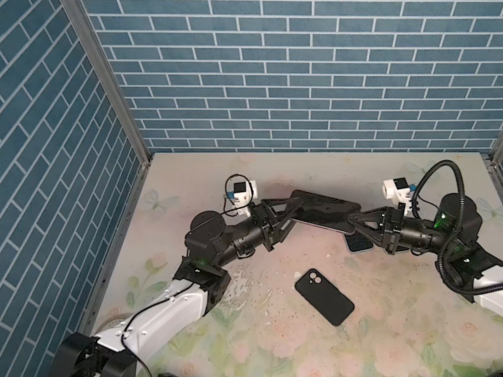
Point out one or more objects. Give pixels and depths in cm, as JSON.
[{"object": "black phone case", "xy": [327, 299], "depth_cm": 92.7}, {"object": "blue phone black screen", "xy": [354, 245], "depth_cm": 100.4}]
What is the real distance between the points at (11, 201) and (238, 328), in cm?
53.3
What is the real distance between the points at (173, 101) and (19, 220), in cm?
53.5
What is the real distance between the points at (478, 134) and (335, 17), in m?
0.629
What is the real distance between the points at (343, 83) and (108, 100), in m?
0.677
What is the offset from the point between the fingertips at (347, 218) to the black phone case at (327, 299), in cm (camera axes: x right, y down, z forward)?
-2.8, 21.9, 20.8
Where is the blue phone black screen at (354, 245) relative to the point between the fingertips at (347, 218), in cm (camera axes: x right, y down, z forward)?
4.9, 9.5, 28.4
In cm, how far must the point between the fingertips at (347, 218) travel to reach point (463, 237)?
21.2
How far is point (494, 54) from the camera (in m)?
0.991
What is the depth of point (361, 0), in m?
0.878
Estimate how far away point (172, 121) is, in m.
1.164
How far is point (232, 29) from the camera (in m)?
0.939
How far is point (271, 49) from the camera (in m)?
0.976
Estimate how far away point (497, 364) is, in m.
0.825
